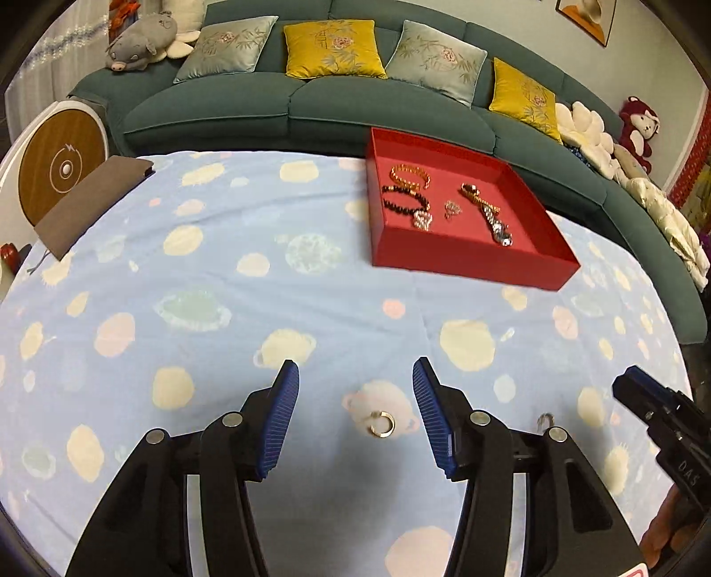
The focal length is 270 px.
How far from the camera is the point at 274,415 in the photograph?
8.2cm

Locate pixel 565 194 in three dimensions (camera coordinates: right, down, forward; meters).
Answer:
(0.866, -0.431, 0.839)

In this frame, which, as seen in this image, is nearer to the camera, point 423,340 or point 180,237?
point 423,340

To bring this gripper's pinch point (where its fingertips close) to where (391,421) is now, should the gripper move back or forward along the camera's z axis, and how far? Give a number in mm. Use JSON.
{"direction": "forward", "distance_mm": 38}

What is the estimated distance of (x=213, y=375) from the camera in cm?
16.6

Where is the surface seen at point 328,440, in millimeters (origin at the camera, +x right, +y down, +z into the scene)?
(-18, 89, 155)

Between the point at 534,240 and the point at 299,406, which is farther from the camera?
the point at 534,240

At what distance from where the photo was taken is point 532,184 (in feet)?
2.750

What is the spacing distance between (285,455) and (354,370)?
75 millimetres

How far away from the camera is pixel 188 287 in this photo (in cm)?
20.2

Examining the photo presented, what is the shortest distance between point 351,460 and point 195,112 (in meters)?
1.028

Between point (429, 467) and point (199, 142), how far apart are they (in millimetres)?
1081

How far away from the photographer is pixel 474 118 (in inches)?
30.45

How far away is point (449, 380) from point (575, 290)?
0.836 feet

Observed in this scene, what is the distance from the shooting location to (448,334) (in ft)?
0.710

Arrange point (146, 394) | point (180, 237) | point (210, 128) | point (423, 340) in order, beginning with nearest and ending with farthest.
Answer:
point (146, 394) < point (423, 340) < point (180, 237) < point (210, 128)

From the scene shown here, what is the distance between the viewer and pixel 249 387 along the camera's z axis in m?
0.167

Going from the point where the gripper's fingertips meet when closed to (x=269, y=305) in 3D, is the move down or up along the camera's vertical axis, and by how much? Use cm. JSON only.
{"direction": "up", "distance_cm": 2.9}

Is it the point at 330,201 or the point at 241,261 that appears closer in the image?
the point at 241,261

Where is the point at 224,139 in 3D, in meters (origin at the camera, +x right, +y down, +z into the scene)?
(-0.459, -0.550, 0.759)

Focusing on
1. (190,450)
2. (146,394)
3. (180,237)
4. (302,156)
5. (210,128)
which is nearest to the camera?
(190,450)

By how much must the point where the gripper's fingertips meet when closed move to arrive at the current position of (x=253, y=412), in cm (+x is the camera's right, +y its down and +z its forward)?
(-3.4, 0.3, -5.0)

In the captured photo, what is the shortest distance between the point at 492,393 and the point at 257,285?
20.8cm

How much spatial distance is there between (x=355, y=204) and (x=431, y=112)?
2.335 ft

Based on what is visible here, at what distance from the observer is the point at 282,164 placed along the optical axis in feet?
1.094

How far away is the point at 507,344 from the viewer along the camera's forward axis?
0.219m

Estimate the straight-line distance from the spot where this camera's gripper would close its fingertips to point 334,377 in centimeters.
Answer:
5.7
